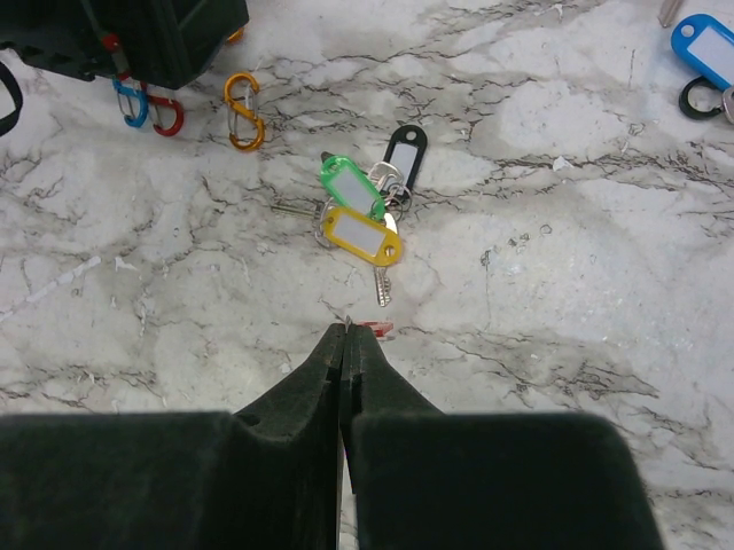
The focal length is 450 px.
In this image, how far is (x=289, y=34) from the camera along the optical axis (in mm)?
284

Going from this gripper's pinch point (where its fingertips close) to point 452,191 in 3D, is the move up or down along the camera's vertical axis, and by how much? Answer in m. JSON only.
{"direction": "up", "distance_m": 0.067}

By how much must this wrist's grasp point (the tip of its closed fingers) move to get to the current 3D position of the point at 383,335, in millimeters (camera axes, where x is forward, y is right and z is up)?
(108, 15, -15)

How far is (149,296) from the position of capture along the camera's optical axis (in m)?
0.287

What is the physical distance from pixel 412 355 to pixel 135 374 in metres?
0.176

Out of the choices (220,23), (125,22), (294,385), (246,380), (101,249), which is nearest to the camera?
(294,385)

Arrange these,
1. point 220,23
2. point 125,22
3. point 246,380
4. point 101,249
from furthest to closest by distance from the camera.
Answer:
point 101,249
point 246,380
point 220,23
point 125,22

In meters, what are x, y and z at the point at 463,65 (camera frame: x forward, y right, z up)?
(0.261, 0.055, 0.123)

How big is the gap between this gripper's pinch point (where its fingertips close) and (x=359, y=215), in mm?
121

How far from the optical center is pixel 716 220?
0.229 metres

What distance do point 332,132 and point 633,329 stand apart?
20.1cm

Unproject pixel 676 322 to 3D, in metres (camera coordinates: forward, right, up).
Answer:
(0.229, 0.157, -0.023)

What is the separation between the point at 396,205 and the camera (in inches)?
10.25

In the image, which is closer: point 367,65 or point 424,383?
point 424,383

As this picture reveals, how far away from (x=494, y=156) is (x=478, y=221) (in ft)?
0.125

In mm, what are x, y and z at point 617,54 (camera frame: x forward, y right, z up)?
(245, 137, 122)

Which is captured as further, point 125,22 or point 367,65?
point 367,65

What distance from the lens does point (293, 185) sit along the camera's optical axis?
0.275 meters

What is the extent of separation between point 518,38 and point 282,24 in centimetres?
14.6

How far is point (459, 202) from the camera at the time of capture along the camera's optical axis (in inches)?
10.04

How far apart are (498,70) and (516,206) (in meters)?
0.080

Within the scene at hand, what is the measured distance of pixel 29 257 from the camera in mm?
308

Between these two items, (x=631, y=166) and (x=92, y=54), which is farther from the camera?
(x=631, y=166)

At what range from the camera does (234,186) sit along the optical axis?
282mm

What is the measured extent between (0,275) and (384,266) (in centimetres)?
27.1

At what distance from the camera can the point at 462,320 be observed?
249 mm

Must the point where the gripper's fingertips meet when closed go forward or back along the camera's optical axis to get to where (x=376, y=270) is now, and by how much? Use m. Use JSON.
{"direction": "forward", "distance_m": 0.111}
